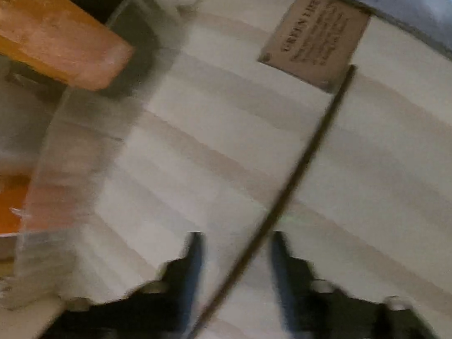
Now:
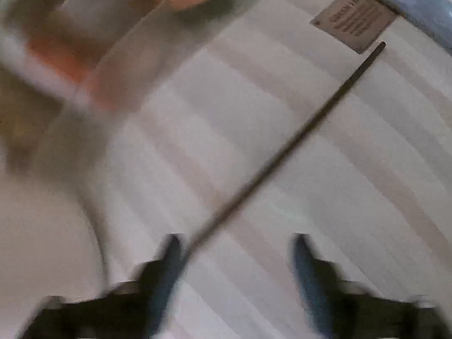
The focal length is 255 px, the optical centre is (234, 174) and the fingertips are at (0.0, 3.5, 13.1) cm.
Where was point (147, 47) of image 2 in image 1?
[73, 147]
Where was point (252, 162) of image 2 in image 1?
[223, 268]
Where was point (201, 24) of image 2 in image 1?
[126, 95]
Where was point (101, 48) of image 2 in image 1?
[22, 172]
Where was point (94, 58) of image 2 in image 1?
[24, 185]
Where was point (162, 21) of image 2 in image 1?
[80, 107]
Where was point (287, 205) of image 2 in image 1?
[268, 298]
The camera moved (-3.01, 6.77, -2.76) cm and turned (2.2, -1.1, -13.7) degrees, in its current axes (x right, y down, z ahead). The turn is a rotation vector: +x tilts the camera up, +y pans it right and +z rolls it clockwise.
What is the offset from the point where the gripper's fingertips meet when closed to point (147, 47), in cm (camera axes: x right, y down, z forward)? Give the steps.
In image 1: (73, 147)
Lens distortion: too large to triangulate
Estimated depth: about 18.5 cm
Right of the camera: about -7.4 cm
Down from the camera: about -10.6 cm
From the fingertips = (right, down, depth) - fingertips = (-7.4, -10.6, 18.5) - (0.0, 3.5, 13.1) = (-7.4, -14.1, 5.4) cm
Is that point where the fingertips would close? no
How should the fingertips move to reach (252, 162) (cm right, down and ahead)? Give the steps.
In image 1: (223, 268)
Lens distortion: small
With the camera's turn undone = (223, 268) rotated by (-2.2, 1.1, 13.7) degrees = (204, 274)
Parallax in y = 274 - 162 = 112 px
Pixels from centre = 274 - 174 = 100 px
Depth = (focal length * move down - pixels from centre * move ahead) / parallax = (255 * 6.77 - 100 * (-2.76)) / 112 = (1726.35 - (-276)) / 112 = 2002.35 / 112 = 17.9 cm
Right of the camera = (x - centre x) * depth / focal length = (252 - 234) * 17.9 / 255 = 1.3 cm
Down from the camera = (y - centre y) * depth / focal length = (162 - 174) * 17.9 / 255 = -0.8 cm
From the fingertips = (right, down, depth) - fingertips = (1.3, -0.8, 17.9) - (0.0, 3.5, 13.1) = (1.3, -4.3, 4.8) cm
Is that point where the fingertips would close? no
